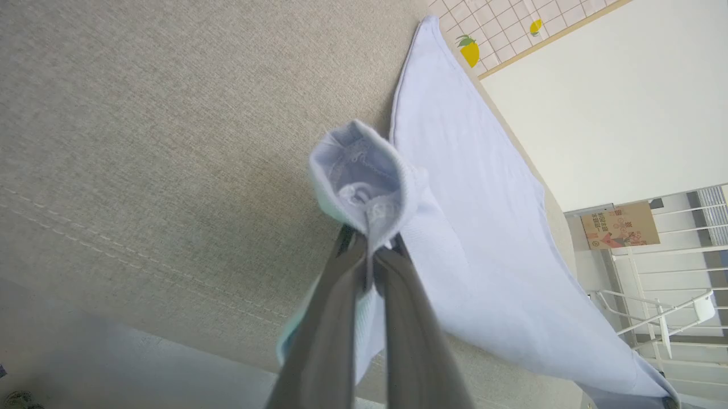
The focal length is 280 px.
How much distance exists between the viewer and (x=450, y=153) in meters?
0.322

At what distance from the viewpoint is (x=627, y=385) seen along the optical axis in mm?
288

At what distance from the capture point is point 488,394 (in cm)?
31.6

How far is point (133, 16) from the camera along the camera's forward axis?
148 mm

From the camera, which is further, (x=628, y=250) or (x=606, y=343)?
(x=628, y=250)

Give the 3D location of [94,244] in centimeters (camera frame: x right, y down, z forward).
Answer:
(-13.1, 2.4, 13.0)

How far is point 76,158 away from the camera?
128mm

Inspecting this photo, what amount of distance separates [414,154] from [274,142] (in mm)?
137

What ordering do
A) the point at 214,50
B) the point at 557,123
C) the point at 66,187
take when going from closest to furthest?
the point at 66,187, the point at 214,50, the point at 557,123

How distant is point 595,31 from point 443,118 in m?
1.004

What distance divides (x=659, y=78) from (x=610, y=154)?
1.316 ft

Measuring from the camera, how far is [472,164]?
0.356 metres

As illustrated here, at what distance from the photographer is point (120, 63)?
0.142 metres

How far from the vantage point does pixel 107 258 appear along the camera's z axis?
133mm

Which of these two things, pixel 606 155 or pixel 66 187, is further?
pixel 606 155

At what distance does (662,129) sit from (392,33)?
1.447 m

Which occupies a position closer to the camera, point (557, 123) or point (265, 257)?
point (265, 257)

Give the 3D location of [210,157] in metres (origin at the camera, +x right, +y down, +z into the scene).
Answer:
(-0.091, -0.023, 0.164)

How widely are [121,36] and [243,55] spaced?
0.065 metres

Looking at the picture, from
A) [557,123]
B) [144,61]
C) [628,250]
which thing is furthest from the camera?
[628,250]

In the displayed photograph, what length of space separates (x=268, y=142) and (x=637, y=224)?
3152 millimetres

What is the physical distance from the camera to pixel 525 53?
87.6 cm

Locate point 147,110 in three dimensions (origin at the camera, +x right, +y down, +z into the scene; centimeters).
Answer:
(-11.7, -4.6, 14.7)
